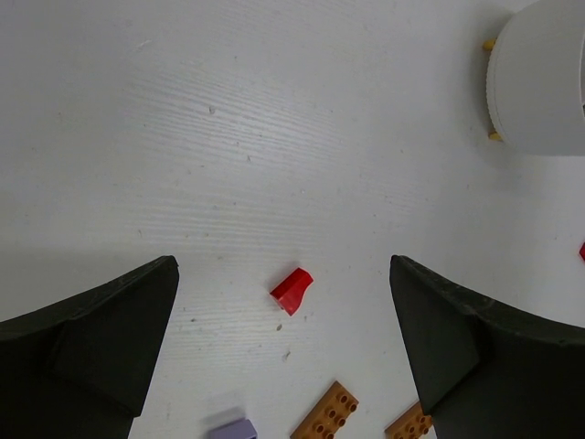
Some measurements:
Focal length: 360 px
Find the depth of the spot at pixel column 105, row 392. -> approximately 9.5 cm
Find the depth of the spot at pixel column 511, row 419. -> approximately 7.0 cm
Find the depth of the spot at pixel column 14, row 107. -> approximately 19.2 cm
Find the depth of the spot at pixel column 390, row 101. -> approximately 30.7 cm
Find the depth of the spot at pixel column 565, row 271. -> approximately 48.3 cm
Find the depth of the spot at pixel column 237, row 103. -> approximately 24.7 cm
